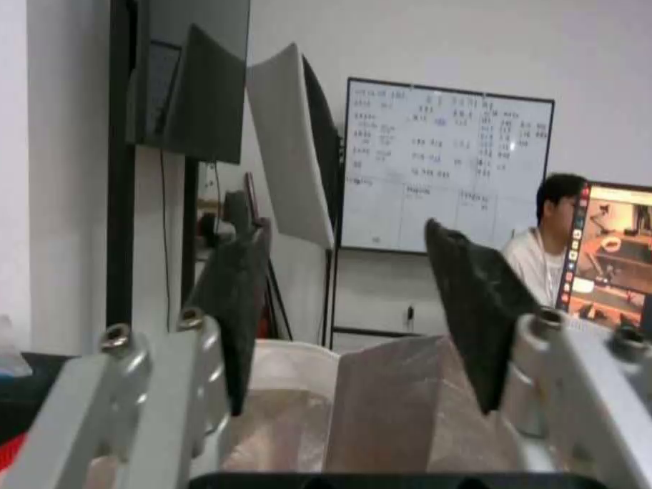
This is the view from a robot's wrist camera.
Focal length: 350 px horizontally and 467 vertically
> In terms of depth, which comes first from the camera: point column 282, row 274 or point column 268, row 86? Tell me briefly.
Closer: point column 268, row 86
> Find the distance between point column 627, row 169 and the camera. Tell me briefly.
Maybe 294 cm.
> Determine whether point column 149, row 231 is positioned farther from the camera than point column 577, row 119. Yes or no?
No.
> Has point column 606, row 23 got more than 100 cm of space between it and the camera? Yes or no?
Yes.
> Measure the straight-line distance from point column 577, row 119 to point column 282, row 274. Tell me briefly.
Looks like 266 cm.
